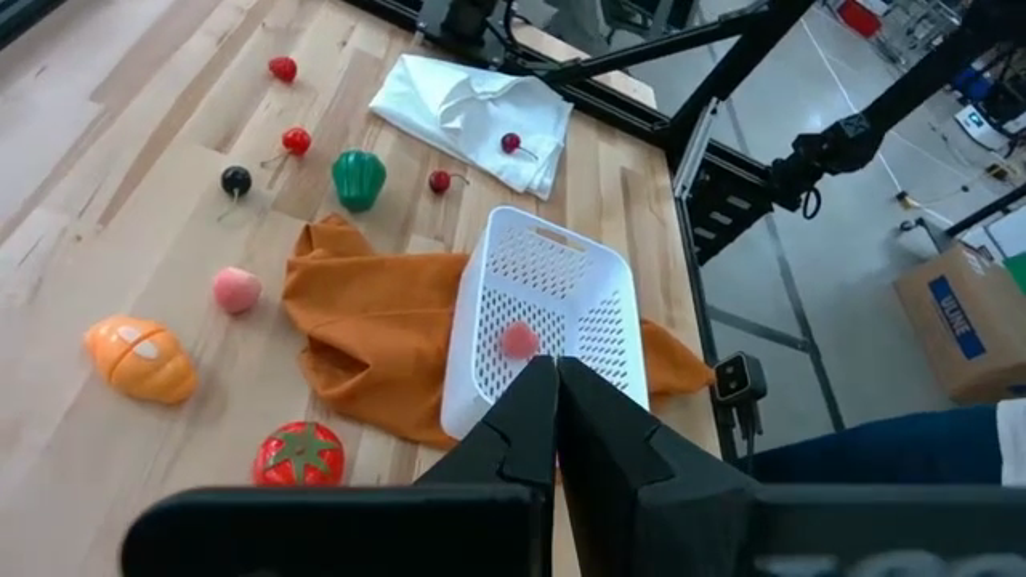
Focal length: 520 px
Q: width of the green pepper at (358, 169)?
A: Best guess: 45 millimeters.
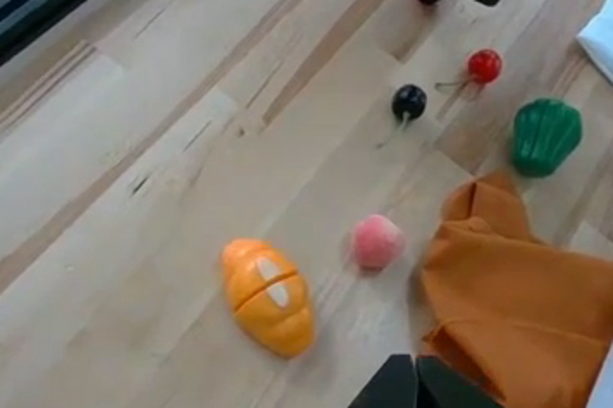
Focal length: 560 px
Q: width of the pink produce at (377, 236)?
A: Best guess: 31 millimeters.
